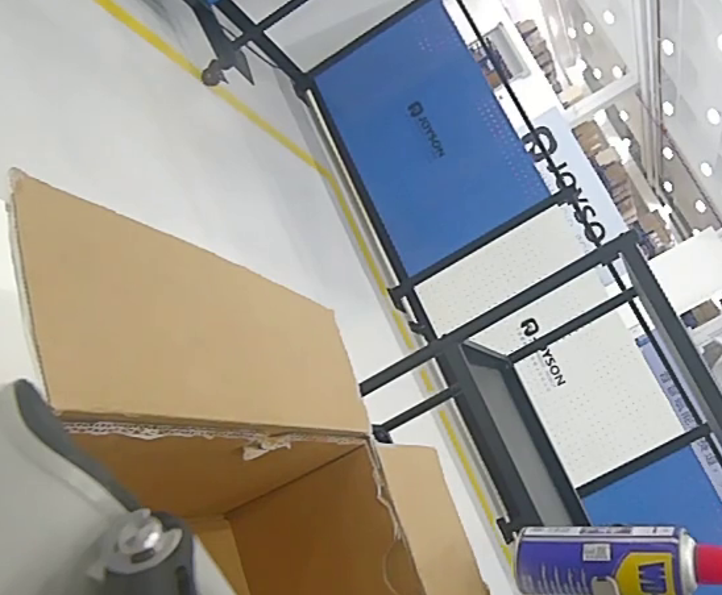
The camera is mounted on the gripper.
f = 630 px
the can at pixel column 609, row 566 depth from viewpoint (meters) = 0.51
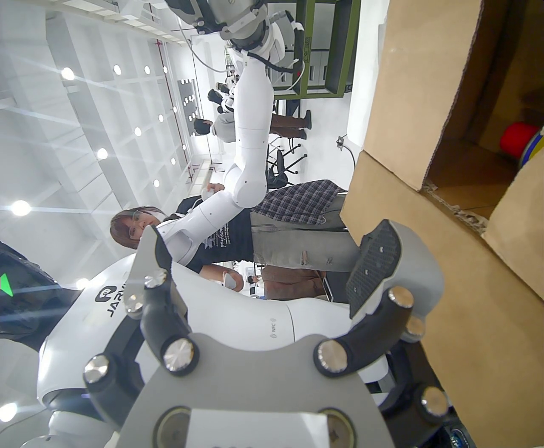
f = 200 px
the surface at column 313, row 162 depth from viewpoint (meters) = 2.98
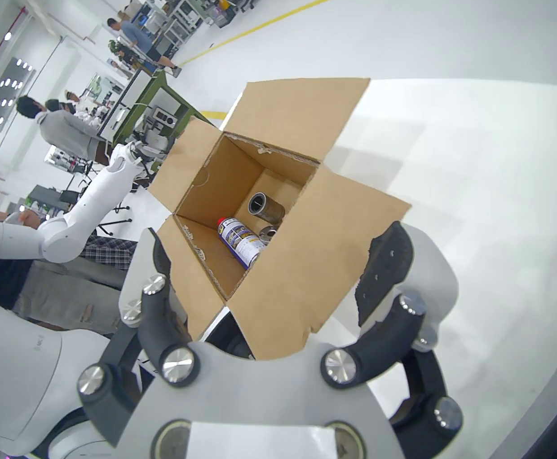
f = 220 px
the can at pixel column 240, row 242 depth from viewpoint (meters) = 0.46
